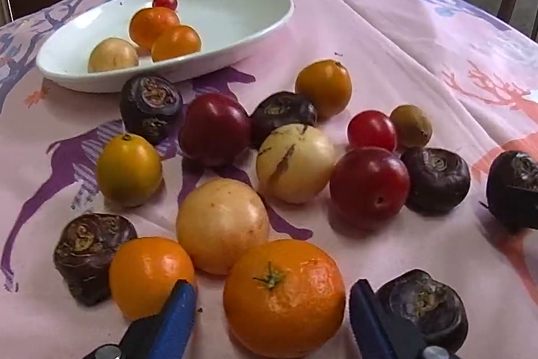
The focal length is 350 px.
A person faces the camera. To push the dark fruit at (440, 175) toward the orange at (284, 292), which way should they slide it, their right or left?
right
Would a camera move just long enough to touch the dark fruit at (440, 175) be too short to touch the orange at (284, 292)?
no
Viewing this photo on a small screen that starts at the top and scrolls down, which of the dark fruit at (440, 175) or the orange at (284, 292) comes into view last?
the orange
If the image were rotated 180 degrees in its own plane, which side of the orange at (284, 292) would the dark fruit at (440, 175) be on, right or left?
left
